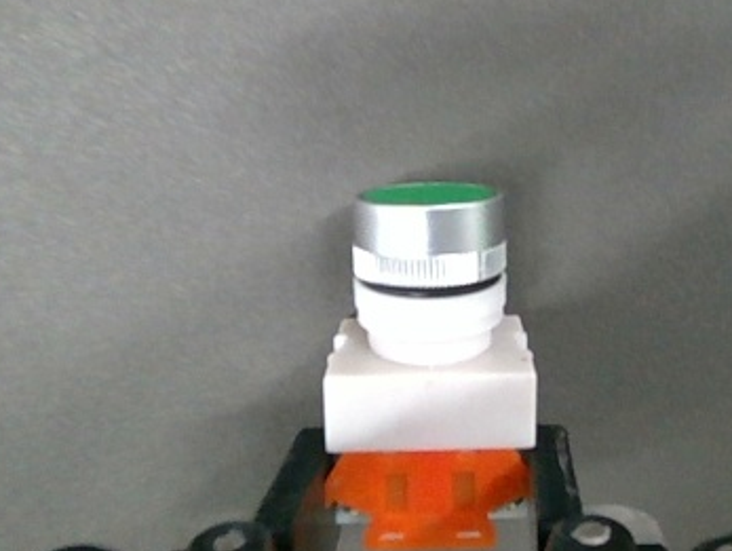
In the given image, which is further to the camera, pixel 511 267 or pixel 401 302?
pixel 511 267

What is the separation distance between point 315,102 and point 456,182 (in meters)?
0.032

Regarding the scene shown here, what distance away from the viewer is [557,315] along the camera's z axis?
0.558 feet

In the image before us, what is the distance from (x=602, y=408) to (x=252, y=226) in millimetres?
84

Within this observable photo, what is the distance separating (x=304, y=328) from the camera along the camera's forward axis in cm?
17.3

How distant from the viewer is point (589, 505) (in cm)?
18.2

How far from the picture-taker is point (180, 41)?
0.520ft

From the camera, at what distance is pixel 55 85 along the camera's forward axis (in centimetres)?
16.2

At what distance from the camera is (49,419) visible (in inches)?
7.10

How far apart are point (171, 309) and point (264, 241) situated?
0.077ft

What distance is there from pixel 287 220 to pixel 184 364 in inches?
1.45

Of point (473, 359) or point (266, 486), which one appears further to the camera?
point (266, 486)

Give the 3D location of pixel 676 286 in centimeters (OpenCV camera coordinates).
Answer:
(6.6, 0.2, 16.7)

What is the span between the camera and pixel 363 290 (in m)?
0.150

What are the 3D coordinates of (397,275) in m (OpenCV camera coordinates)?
(0.006, 0.000, 0.142)

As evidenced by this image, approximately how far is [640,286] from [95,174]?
0.367ft

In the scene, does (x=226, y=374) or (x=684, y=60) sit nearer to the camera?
(x=684, y=60)

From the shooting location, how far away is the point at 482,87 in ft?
0.518

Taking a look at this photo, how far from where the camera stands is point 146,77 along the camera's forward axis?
16.1 cm

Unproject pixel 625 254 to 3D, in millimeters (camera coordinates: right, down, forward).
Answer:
(54, -4, 166)

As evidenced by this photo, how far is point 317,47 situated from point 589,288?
2.91 inches
